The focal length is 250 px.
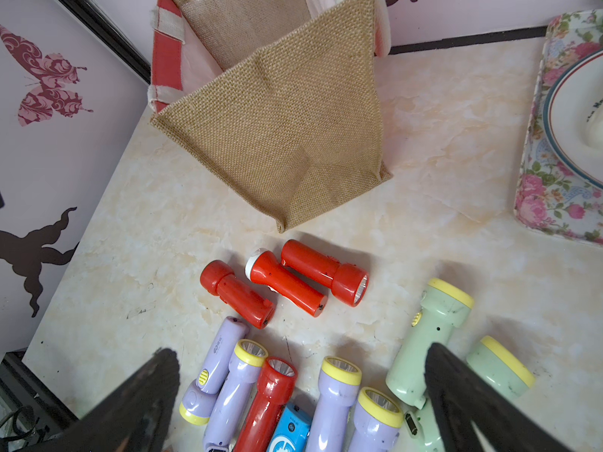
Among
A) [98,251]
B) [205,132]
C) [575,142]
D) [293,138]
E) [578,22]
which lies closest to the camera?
[205,132]

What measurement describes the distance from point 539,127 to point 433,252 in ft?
0.654

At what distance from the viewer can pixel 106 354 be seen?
0.468 meters

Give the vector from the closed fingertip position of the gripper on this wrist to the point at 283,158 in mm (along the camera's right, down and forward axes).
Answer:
(-20, -116, 174)

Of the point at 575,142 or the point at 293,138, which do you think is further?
the point at 575,142

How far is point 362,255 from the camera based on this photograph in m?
0.354

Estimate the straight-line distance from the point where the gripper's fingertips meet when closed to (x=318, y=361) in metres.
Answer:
0.267

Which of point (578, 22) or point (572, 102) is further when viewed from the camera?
point (578, 22)

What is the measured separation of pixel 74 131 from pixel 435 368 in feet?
2.766

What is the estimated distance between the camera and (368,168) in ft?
1.169

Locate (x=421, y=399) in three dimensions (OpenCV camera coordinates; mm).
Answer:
(123, 164, 263)

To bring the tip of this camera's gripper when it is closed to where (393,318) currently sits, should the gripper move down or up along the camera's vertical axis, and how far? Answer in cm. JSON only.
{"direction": "down", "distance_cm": 5.9}

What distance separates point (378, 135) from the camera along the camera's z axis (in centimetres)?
28.7

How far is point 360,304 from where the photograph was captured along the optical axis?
1.106 ft

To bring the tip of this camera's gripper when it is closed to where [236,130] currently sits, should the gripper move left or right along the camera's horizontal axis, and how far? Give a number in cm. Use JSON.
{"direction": "left", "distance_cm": 6.0}

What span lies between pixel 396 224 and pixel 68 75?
0.795m

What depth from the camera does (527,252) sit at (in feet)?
0.946

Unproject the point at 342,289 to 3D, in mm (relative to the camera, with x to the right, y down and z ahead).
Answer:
(50, 71, 310)

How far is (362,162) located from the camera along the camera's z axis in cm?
34.4

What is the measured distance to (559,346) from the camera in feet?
0.844

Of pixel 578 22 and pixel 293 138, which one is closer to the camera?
pixel 293 138

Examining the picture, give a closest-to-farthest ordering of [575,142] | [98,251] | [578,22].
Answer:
[575,142] → [578,22] → [98,251]

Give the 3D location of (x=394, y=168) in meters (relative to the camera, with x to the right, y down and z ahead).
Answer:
(0.138, -0.080, 0.375)

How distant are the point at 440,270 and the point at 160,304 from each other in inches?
17.92

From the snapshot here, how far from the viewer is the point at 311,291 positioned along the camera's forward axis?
33.2 centimetres

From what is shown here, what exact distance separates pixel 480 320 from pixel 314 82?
295mm

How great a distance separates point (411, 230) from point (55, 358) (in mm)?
701
